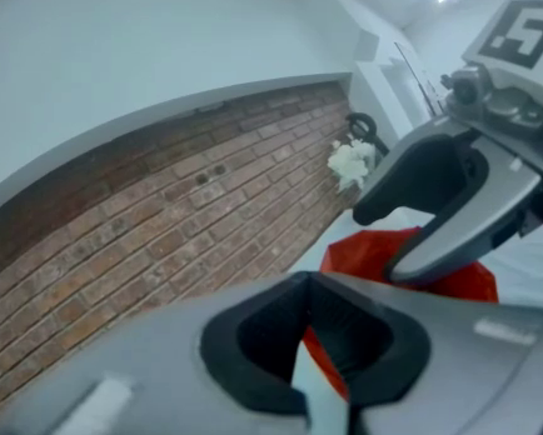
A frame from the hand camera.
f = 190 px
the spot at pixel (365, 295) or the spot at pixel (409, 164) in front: The spot at pixel (365, 295).
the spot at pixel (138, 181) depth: 20.3 inches.
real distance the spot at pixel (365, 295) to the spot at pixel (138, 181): 25.2 inches.
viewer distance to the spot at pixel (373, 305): 2.7 inches.
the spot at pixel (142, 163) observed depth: 20.5 inches.
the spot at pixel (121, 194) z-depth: 19.4 inches.
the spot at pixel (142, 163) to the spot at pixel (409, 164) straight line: 26.0 inches.
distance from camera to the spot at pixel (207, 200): 24.3 inches.
